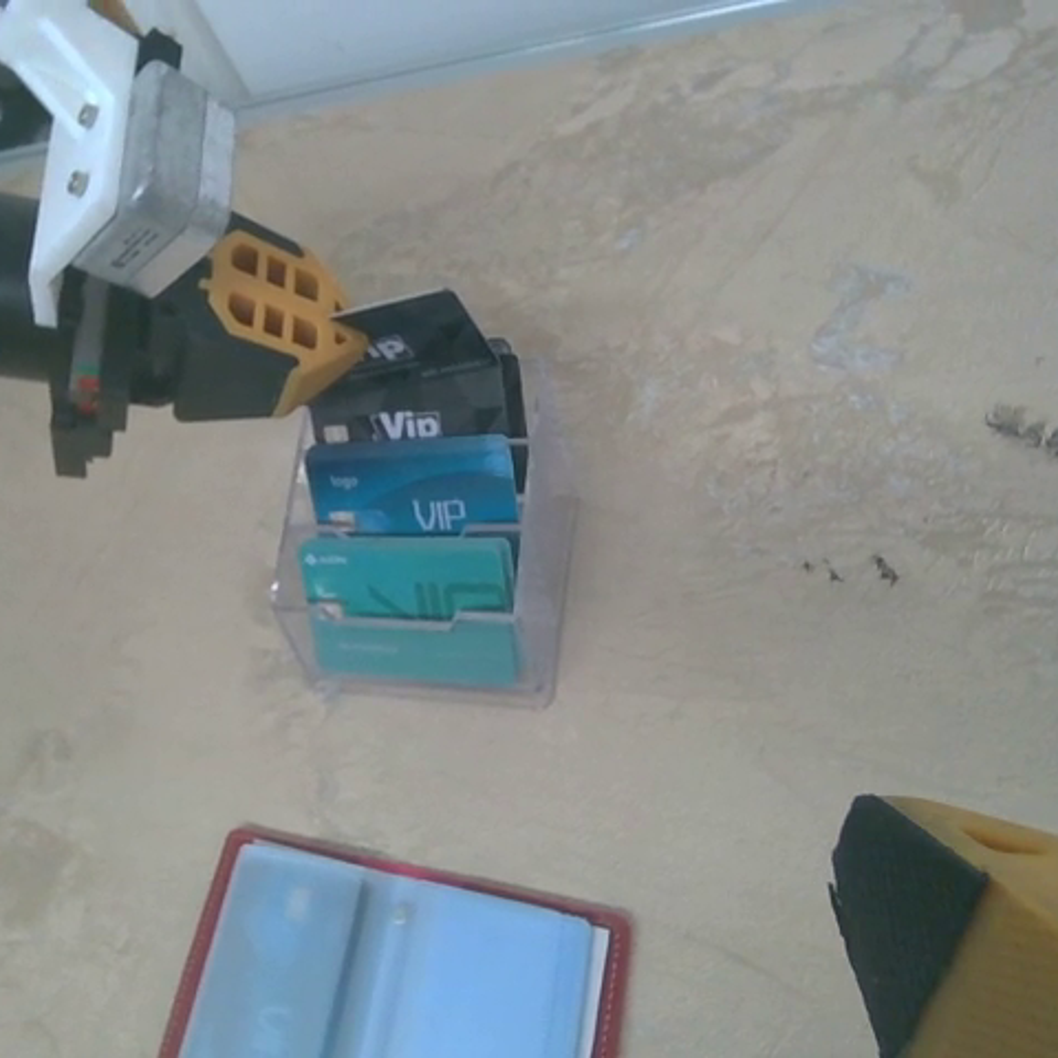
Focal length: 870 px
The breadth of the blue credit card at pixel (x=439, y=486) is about 36 millimetres.
